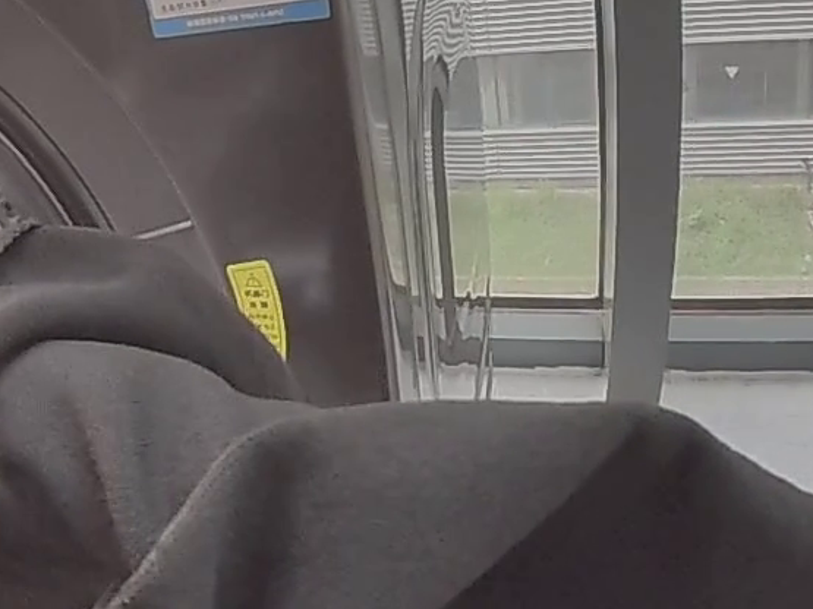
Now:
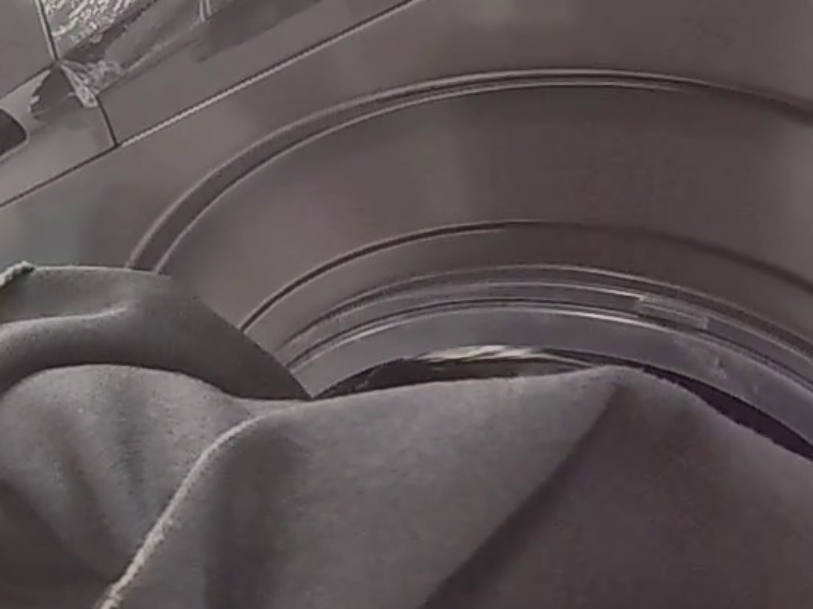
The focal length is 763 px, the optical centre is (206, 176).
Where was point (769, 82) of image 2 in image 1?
out of view
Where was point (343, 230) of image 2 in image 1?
out of view
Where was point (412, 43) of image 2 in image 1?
out of view
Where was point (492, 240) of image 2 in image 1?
out of view
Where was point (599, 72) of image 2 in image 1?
out of view
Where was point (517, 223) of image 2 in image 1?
out of view
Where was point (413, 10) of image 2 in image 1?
out of view
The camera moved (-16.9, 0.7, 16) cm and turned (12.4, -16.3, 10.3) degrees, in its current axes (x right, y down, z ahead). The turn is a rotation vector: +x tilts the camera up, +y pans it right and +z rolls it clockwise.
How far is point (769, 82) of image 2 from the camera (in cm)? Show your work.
In image 1: out of view, so can't triangulate
Depth ≈ 16.3 cm
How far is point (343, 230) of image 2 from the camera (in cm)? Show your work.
In image 1: out of view, so can't triangulate
Depth ≈ 26.0 cm
